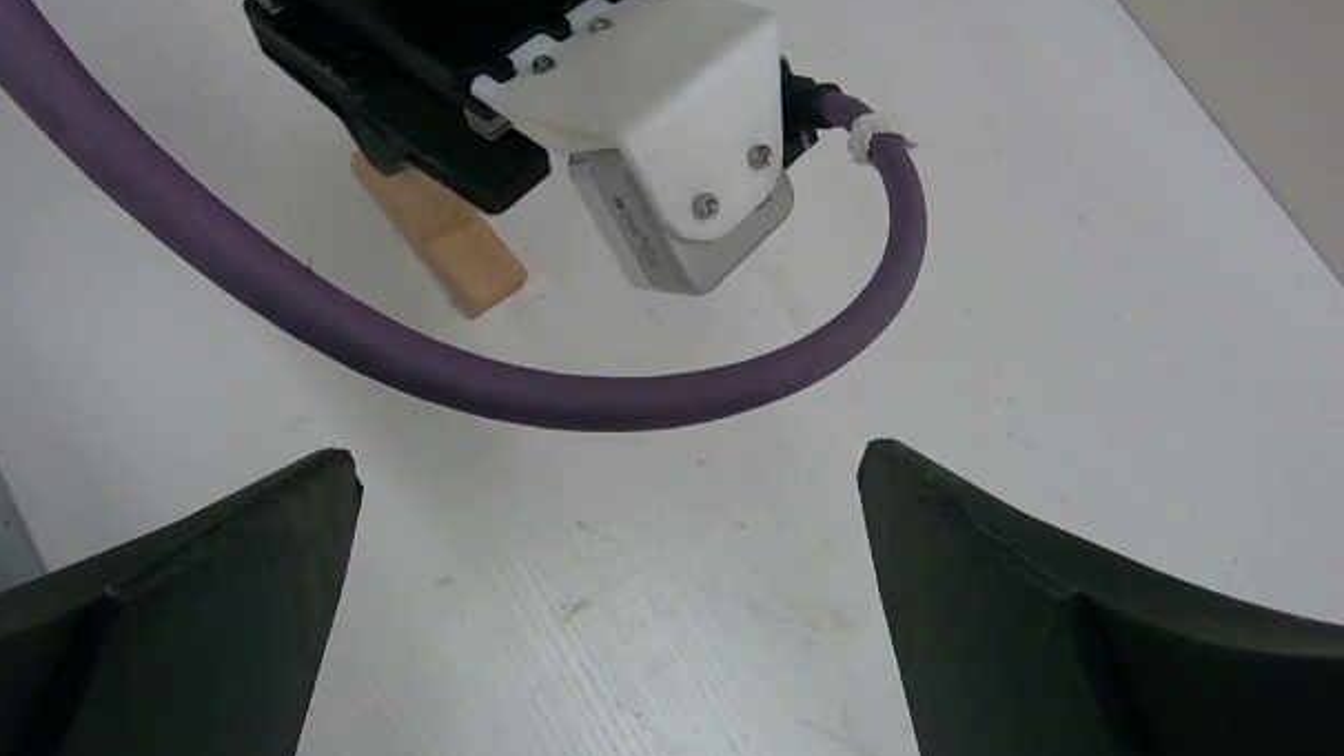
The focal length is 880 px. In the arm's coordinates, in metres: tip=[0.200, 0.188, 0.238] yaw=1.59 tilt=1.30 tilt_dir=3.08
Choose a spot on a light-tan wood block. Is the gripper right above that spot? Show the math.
Light-tan wood block: at (449, 233)
Going straight down, the gripper lands at: (463, 619)
Offset right in the image ≈ -0.020 m
Offset up in the image ≈ 0.157 m
Image right, in the arm's axes = (cos(yaw), sin(yaw)) = (cos(1.59), sin(1.59)) = (-0.019, 1.000)
Image up, in the arm's axes = (-sin(yaw), cos(yaw)) = (-1.000, -0.019)
Move = offset right * image right + offset up * image up = -0.020 * (-0.019, 1.000) + 0.157 * (-1.000, -0.019) = (-0.157, -0.023) m
Target = tip + move = (0.200, 0.188) + (-0.157, -0.023) = (0.043, 0.165) m
Length of the move = sqrt((-0.157)^2 + (-0.023)^2) = 0.159 m
Lined up (within 0.02 m)? 0.159 >= 0.02, so no
